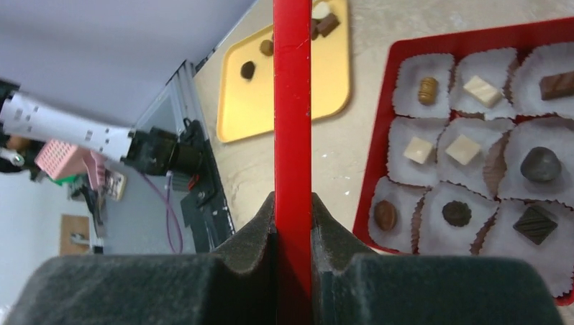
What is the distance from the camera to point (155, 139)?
573mm

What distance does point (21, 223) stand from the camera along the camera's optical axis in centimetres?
210.0

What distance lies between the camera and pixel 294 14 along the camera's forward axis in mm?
91

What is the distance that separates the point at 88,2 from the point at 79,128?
28.0 cm

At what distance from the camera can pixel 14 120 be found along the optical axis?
20.28 inches

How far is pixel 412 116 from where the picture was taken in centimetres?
38.3

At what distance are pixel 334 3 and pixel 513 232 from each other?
16.88 inches

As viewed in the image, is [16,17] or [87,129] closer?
[87,129]

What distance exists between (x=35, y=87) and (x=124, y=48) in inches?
8.97

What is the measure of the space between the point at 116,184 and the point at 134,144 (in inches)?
15.30

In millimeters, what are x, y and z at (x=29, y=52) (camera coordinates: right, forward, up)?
(-545, 675, 232)

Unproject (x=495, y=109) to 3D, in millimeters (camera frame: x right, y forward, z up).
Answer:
(222, 322, 56)

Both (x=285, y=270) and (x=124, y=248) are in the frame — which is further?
(x=124, y=248)

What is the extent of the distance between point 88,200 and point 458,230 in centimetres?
98.4

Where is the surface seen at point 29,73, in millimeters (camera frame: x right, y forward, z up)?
(-575, 712, 198)

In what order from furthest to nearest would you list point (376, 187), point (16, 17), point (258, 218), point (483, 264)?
1. point (16, 17)
2. point (376, 187)
3. point (258, 218)
4. point (483, 264)

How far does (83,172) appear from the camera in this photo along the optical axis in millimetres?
982

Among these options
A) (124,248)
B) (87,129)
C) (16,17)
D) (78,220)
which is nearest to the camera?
(87,129)

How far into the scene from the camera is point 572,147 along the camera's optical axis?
0.906 feet

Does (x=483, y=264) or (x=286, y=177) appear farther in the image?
(x=286, y=177)

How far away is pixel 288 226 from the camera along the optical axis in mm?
97

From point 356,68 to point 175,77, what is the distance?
534 millimetres

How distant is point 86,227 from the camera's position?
7.630ft
